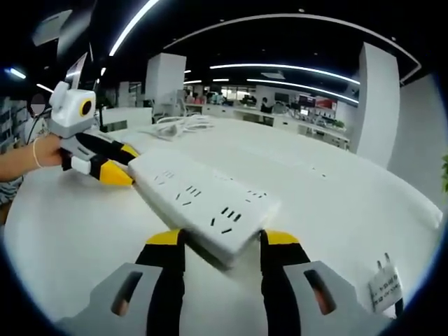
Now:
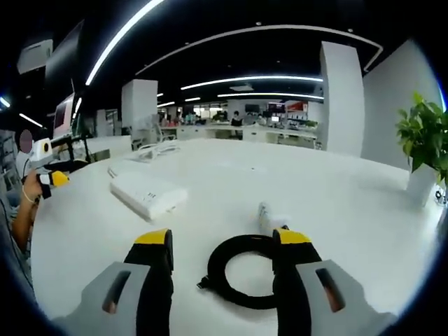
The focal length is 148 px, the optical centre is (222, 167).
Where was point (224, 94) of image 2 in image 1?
[254, 79]
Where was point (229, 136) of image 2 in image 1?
[256, 122]
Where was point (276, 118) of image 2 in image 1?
[305, 112]
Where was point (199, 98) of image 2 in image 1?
[228, 79]
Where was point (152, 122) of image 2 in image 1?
[177, 97]
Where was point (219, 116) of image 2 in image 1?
[246, 100]
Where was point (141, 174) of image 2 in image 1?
[155, 163]
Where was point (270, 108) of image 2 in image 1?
[300, 100]
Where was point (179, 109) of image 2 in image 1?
[206, 88]
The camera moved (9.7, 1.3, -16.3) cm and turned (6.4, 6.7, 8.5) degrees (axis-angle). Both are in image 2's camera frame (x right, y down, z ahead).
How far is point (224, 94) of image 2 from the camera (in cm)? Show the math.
Same point in image 1: (254, 79)
Lens distortion: too large to triangulate
Estimated depth ≈ 509.9 cm
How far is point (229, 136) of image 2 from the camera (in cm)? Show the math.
Same point in image 1: (256, 122)
Lens distortion: small
Without the rotation = (256, 122) rotated by (-6.4, -6.7, -8.5) degrees = (232, 137)
Disparity in x = 232 - 229 = 3 px, too small to triangulate
Estimated depth ≈ 338.1 cm
